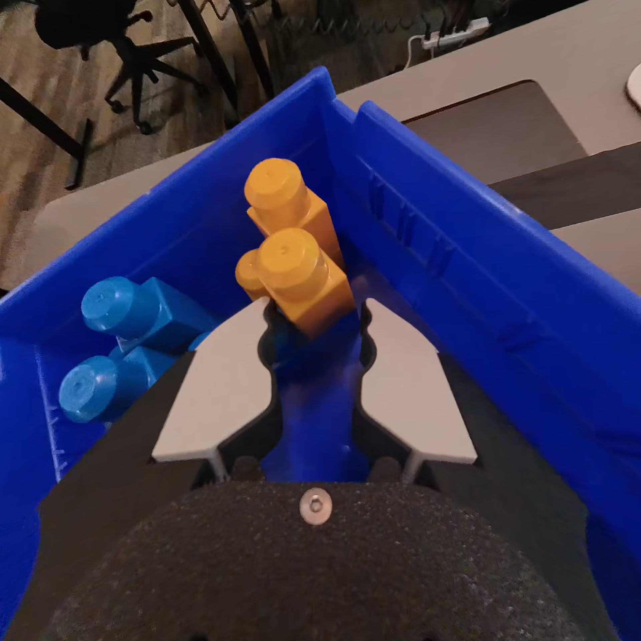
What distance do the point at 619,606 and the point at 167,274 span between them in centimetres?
27.3

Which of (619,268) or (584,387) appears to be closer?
(584,387)

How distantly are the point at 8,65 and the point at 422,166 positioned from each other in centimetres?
417.4

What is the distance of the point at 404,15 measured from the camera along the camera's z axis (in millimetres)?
1332

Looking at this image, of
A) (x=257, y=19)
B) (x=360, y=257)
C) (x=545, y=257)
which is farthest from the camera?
(x=257, y=19)

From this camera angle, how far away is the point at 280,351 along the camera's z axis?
0.533 ft

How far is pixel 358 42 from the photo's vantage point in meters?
1.355

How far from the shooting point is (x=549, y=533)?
49 mm

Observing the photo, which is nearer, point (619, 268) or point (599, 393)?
point (599, 393)

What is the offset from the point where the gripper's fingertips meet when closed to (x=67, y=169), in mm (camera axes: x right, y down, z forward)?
(-1545, -913, 1498)

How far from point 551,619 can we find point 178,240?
17.7 centimetres

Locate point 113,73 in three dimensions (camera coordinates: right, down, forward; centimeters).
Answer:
(-143.5, -171.5, 186.6)

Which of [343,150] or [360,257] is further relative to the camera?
[360,257]

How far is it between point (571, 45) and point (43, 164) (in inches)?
102.86

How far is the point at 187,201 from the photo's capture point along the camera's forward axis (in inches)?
5.33

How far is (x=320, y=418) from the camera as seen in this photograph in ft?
0.579

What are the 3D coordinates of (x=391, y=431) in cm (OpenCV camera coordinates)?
(1.7, 2.7, 6.6)

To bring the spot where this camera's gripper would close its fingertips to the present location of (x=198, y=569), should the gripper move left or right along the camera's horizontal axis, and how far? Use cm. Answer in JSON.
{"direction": "left", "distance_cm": 1.8}

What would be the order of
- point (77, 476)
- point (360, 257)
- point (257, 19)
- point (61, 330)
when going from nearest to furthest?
point (77, 476), point (61, 330), point (360, 257), point (257, 19)

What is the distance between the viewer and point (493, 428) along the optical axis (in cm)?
6.8

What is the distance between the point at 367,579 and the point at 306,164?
17.1 centimetres

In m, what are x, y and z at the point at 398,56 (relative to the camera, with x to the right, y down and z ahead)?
(0.364, -1.241, 1.263)

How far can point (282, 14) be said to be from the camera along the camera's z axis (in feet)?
5.205

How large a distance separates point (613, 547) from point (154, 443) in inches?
7.85

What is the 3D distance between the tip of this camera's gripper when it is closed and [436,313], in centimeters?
7.0

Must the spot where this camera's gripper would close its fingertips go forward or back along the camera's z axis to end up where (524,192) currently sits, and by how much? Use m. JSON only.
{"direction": "forward", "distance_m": 0.047}

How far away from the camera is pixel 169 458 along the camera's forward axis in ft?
0.197
